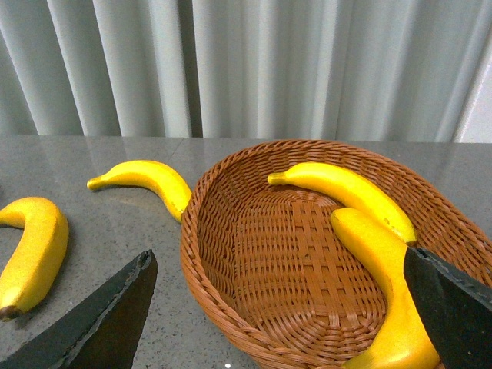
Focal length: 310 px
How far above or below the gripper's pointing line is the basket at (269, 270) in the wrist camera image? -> down: 5.8 inches
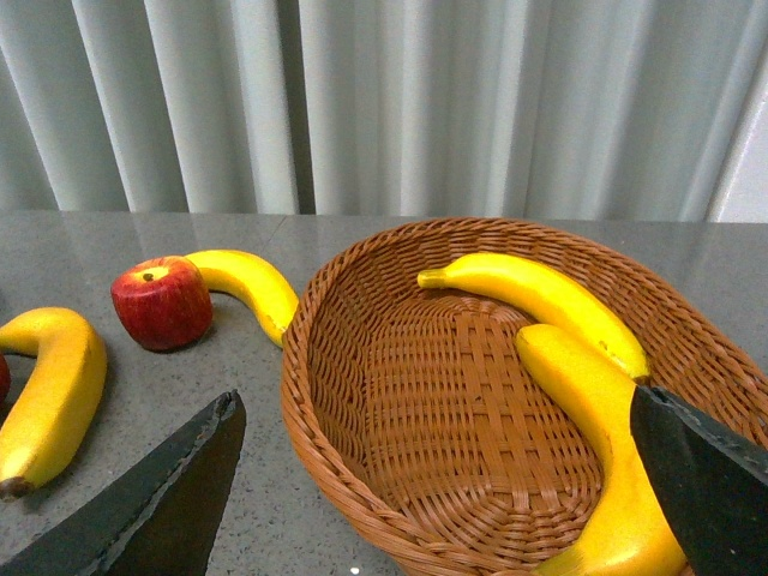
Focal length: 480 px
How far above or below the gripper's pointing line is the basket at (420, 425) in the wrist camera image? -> down: 5.8 inches
